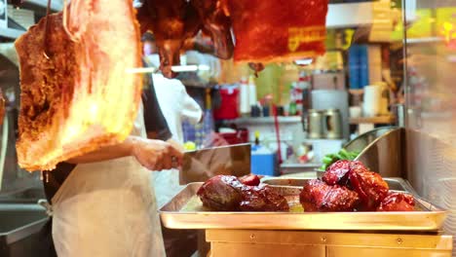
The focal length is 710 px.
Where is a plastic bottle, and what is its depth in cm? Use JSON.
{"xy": [245, 97], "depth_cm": 448.0}
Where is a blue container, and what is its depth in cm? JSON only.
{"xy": [354, 67], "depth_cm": 419.0}
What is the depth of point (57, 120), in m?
1.320
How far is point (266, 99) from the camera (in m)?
4.647
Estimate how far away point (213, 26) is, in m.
1.510
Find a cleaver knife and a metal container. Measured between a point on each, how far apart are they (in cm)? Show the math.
Cleaver knife: pixel (215, 163), depth ≈ 191.7 cm
Metal container: pixel (296, 217), depth ≈ 140.0 cm
Difference in the image plane ≈ 18.7 cm
Depth difference = 191.7 - 140.0 = 51.7 cm
Distance = sqrt(difference in the image plane^2 + depth difference^2) = sqrt(18.7^2 + 51.7^2) = 55.0 cm
